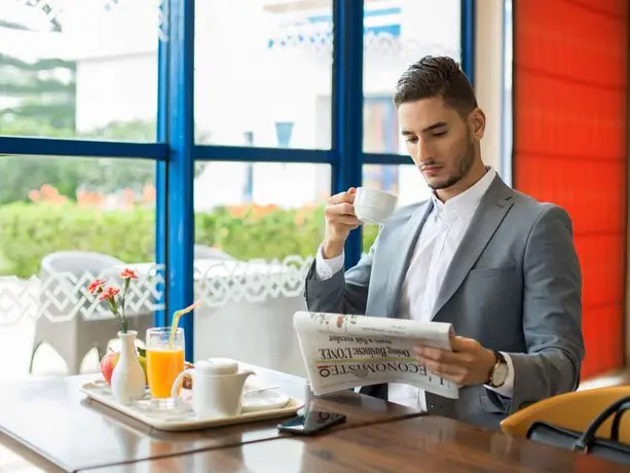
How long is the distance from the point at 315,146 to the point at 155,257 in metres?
0.83

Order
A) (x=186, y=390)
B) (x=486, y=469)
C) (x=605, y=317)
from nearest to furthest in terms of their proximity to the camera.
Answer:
(x=486, y=469), (x=186, y=390), (x=605, y=317)

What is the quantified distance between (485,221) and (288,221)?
1398 millimetres

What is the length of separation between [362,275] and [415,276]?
213mm

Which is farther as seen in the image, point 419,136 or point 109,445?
point 419,136

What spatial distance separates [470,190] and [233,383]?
0.83m

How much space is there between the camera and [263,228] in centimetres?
338

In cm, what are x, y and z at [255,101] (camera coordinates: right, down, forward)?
(-21, -48, 334)

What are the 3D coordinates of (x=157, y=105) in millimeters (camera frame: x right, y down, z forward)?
(-518, -431, 3076)

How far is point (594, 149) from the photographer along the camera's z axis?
16.1 feet

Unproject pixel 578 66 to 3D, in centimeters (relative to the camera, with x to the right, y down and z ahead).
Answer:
(133, -86, 472)

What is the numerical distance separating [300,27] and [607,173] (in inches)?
90.0

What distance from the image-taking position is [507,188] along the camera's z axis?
2242mm

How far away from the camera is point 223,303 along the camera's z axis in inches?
127

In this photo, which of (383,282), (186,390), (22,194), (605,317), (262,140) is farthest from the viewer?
(605,317)

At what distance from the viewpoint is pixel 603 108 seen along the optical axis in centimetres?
498

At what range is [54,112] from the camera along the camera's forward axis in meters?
2.81

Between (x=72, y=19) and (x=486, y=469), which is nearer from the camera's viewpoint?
(x=486, y=469)

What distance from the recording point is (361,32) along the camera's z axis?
366cm

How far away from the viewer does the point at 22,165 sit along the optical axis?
8.96 feet

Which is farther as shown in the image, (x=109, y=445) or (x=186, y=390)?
(x=186, y=390)

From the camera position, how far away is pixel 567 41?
15.2 feet

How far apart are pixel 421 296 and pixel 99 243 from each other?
45.4 inches
